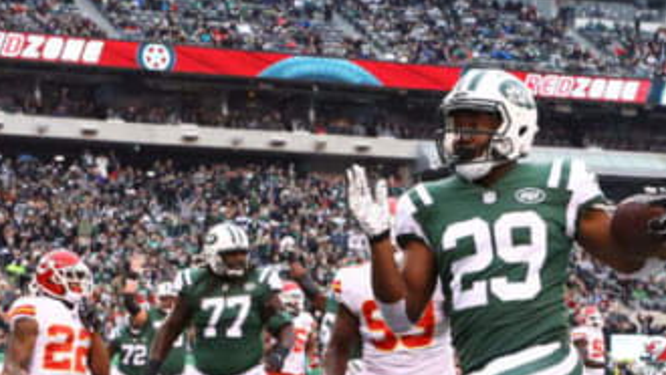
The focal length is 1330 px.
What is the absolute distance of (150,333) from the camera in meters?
16.1

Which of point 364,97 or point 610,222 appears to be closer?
point 610,222

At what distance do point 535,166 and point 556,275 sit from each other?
0.41m

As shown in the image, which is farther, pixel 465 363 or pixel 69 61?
pixel 69 61

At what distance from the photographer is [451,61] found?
161 feet

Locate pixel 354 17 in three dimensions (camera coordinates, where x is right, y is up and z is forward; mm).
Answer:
(806, 6465, 51307)

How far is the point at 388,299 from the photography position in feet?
15.6

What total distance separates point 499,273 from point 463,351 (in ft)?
1.07

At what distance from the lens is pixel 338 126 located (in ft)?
159

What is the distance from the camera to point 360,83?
46.8m

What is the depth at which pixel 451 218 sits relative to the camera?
4.77m

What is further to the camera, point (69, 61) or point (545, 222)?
point (69, 61)

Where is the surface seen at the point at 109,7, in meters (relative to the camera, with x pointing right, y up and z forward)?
(-7.86, 6.35, 47.53)

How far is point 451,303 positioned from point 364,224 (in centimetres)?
44

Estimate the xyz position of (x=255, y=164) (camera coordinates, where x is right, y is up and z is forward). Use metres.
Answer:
(-2.76, 0.82, 47.58)

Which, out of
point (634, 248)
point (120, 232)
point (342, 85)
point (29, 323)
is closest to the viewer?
point (634, 248)

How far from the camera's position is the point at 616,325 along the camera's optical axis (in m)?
35.9

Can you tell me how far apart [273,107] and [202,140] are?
4341 mm

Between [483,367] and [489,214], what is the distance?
0.55 m

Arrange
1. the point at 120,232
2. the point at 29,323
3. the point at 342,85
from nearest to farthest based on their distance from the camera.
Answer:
the point at 29,323 → the point at 120,232 → the point at 342,85

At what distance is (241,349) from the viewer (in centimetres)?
933

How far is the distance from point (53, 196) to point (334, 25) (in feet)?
48.3

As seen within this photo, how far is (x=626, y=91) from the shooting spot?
50.0 meters
